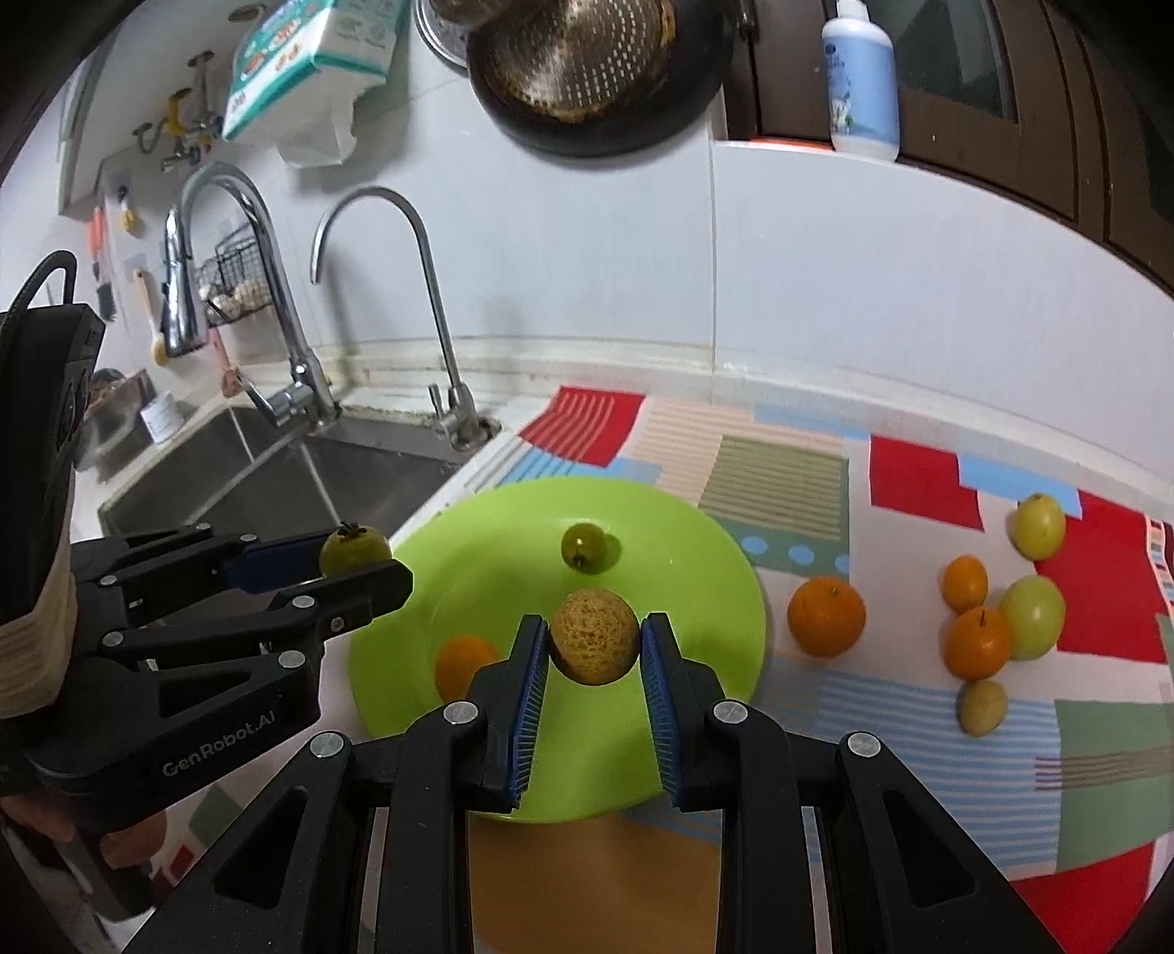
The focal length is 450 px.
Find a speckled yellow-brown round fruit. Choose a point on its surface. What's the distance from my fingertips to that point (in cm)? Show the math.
Where the fingertips would meet: pixel (597, 629), depth ≈ 12.9 cm
Speckled yellow-brown round fruit: pixel (593, 627), depth ≈ 11.1 cm
Ahead = object depth - fingertip depth = 11.1 - 12.9 = -1.8 cm
Right of the fingertips ≈ -0.1 cm
Down from the fingertips ≈ -0.6 cm
Straight-line distance = sqrt(ahead^2 + right^2 + down^2) = sqrt((-1.8)^2 + (-0.1)^2 + (-0.6)^2) = 1.9 cm
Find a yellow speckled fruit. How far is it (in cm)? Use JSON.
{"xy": [352, 544], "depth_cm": 14.6}
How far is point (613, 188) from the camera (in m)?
0.315
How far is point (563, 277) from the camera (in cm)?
39.0
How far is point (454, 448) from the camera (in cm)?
43.1
